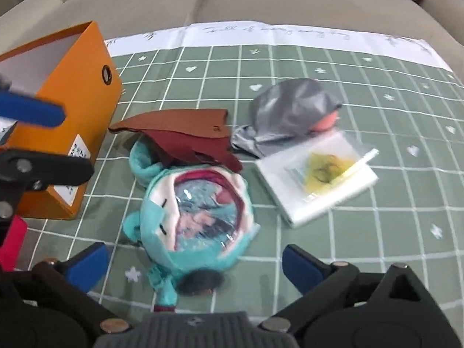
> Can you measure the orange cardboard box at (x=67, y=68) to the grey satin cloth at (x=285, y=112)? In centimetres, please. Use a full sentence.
In the real scene, the orange cardboard box at (x=67, y=68) and the grey satin cloth at (x=285, y=112) are separated by 21.2 cm, point to point.
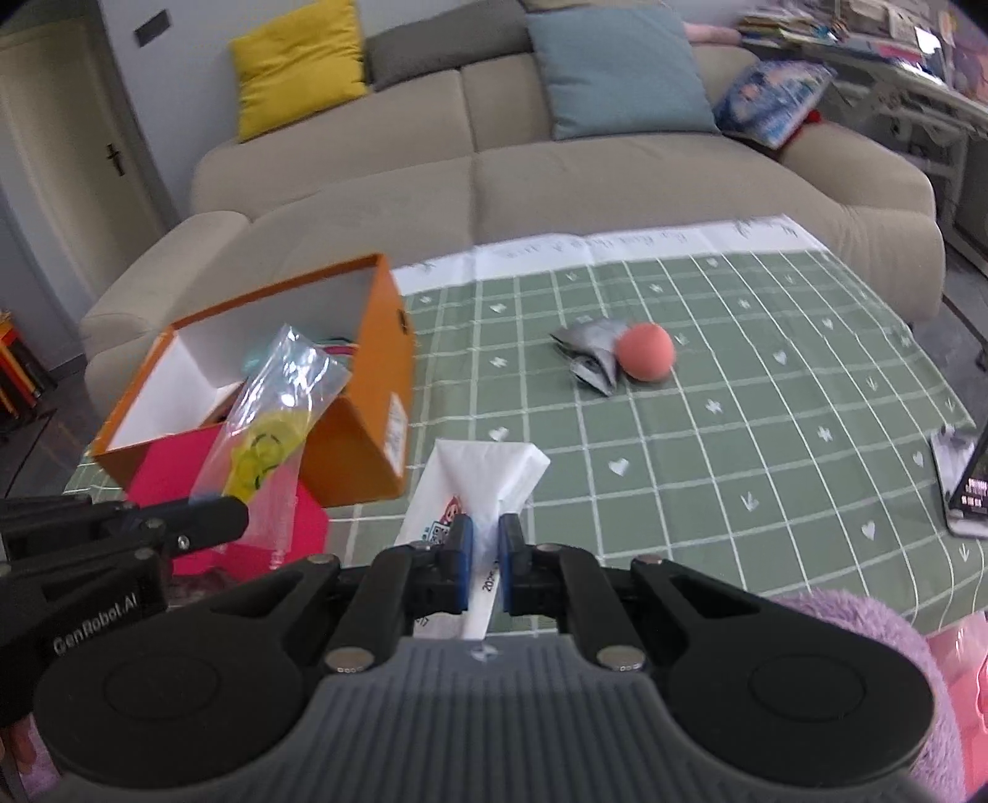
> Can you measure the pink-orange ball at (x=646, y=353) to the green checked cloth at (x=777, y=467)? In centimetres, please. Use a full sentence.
In the real scene, the pink-orange ball at (x=646, y=353) and the green checked cloth at (x=777, y=467) are separated by 14.3 cm, point to point.
